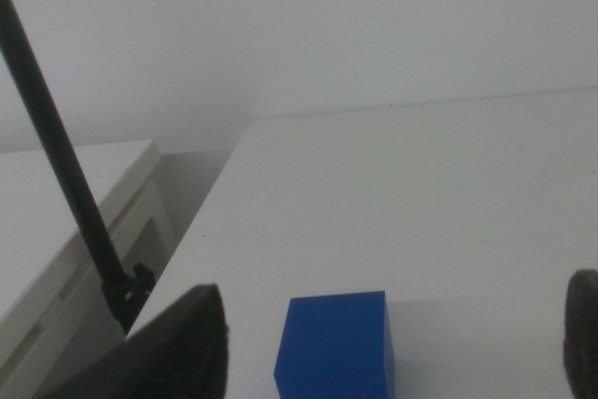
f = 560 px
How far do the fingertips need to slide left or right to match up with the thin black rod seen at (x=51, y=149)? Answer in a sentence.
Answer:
With respect to the gripper tips, the lateral displacement of the thin black rod seen at (x=51, y=149) is 256 mm to the left.
